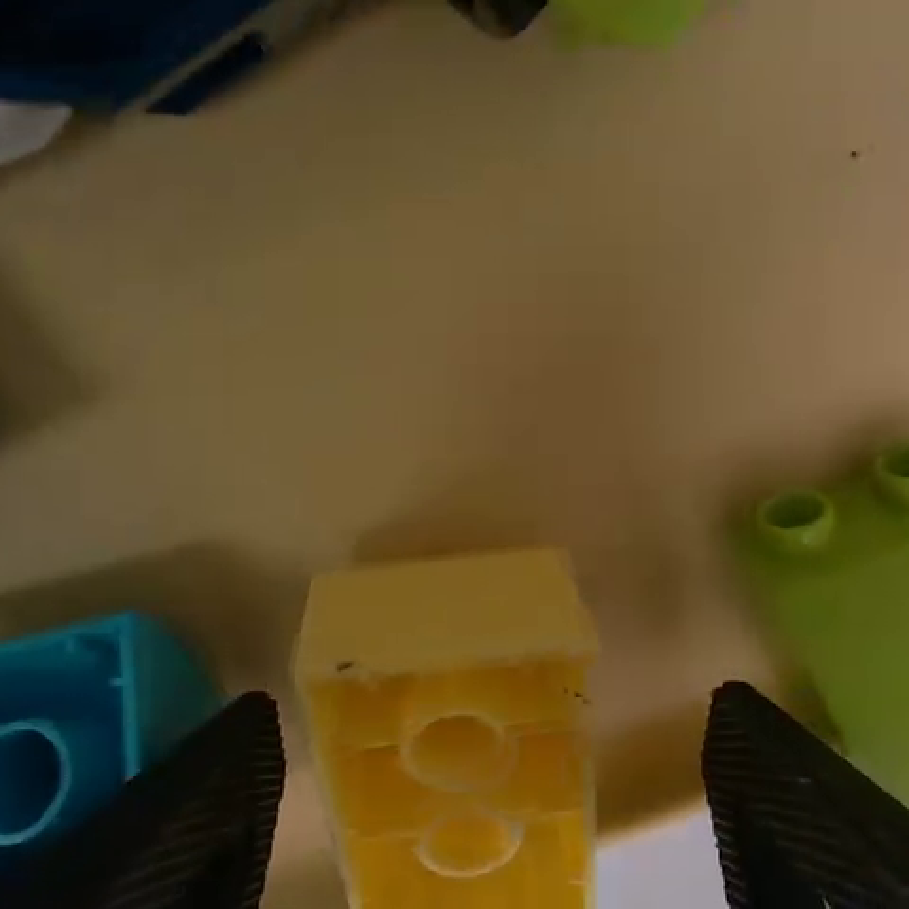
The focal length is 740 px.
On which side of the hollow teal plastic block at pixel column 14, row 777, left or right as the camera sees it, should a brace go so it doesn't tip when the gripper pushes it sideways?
left
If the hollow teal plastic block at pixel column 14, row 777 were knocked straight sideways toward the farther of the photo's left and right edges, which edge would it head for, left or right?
right
